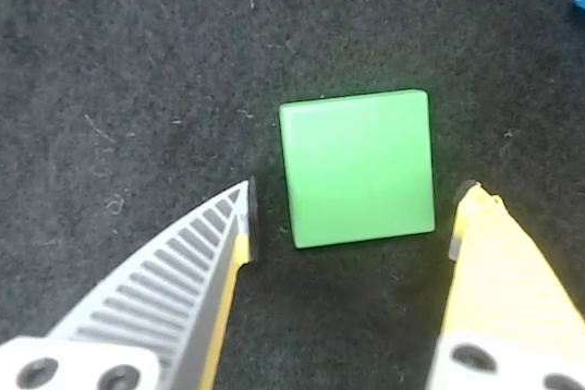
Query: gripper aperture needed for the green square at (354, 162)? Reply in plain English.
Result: Best guess: 3.8 cm.
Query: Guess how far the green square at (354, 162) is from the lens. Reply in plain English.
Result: 12.6 cm from the camera.
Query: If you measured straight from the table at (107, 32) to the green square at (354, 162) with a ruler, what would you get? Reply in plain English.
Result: Roughly 7.3 cm in a straight line.
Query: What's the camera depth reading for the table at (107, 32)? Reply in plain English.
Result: Somewhere near 12.9 cm.
